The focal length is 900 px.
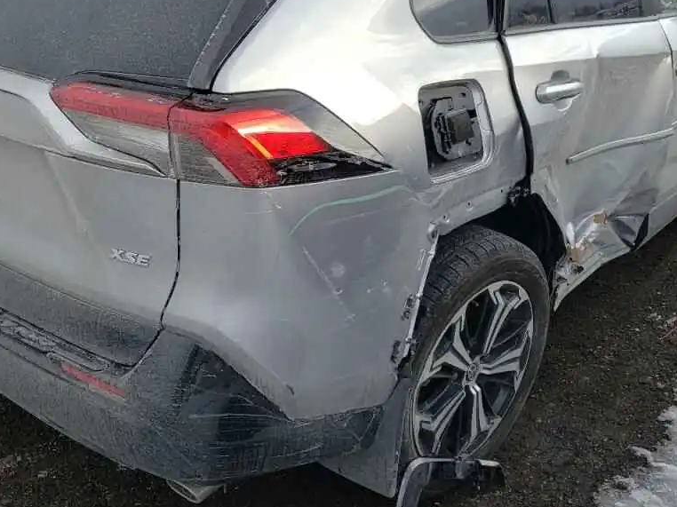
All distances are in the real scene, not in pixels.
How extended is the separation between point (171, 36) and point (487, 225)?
46.6 inches

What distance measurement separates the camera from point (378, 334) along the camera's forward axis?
7.19 feet

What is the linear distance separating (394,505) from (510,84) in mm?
1302

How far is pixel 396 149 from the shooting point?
6.98 ft

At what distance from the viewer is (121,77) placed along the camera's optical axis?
6.52ft

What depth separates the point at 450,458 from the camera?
2682mm

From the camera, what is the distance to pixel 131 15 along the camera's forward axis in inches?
82.7

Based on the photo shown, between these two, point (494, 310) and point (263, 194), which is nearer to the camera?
point (263, 194)

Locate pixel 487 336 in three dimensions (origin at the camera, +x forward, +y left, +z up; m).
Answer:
(2.76, -0.45, -0.25)

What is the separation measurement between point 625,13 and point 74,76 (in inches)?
83.4

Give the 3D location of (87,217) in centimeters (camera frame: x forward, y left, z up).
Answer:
(204, 58, 8)

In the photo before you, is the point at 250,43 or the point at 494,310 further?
the point at 494,310

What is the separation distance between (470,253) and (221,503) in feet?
3.52

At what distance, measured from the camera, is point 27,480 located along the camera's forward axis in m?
2.80

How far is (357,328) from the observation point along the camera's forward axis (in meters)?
2.13

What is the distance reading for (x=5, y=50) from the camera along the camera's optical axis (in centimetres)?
220

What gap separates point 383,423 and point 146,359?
0.67m

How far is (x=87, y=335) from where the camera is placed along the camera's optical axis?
2.12 metres

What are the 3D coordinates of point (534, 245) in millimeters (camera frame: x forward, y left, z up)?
(3019, -647, 29)

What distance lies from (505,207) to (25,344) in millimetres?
1440
